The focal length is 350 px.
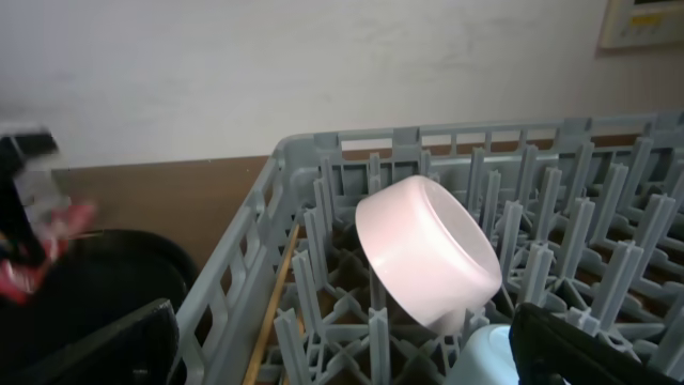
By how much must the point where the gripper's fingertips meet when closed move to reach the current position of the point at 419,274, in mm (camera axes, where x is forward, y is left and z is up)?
(117, -49, -16)

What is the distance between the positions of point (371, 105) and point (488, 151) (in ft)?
0.78

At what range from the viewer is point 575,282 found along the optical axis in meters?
0.30

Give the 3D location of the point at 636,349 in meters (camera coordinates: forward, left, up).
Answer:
(0.239, -0.207, -0.110)

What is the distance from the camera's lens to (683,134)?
37.6 centimetres

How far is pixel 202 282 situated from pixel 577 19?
0.62m

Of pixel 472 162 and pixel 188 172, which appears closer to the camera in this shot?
pixel 472 162

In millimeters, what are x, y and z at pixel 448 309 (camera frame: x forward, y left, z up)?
(218, -69, -75)

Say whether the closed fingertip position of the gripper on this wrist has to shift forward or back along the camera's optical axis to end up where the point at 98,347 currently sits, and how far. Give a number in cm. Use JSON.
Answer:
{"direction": "back", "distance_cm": 2.9}

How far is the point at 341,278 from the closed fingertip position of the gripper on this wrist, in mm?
246

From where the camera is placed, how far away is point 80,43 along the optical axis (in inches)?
22.74

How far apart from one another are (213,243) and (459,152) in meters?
0.34

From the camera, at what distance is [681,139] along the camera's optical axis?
1.242 feet

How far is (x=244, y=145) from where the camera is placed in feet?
2.14

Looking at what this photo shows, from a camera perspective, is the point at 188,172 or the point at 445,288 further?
the point at 188,172

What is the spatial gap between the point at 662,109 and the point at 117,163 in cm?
98.7

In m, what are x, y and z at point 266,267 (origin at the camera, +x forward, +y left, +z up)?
(0.317, 0.066, -0.070)

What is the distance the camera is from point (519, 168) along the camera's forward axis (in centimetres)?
40.5

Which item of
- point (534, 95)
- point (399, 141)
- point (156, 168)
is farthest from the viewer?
point (156, 168)

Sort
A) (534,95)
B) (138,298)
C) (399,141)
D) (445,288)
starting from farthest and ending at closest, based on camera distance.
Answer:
(534,95) > (399,141) > (138,298) > (445,288)

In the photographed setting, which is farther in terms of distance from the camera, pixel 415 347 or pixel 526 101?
pixel 526 101

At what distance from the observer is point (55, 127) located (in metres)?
0.66

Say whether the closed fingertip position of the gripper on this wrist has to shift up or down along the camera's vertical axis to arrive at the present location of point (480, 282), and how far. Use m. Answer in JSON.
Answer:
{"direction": "down", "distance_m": 0.022}

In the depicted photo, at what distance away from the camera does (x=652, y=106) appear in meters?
0.57

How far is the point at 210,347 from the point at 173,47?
523 mm

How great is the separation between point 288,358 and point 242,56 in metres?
0.50

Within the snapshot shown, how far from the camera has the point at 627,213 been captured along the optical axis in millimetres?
370
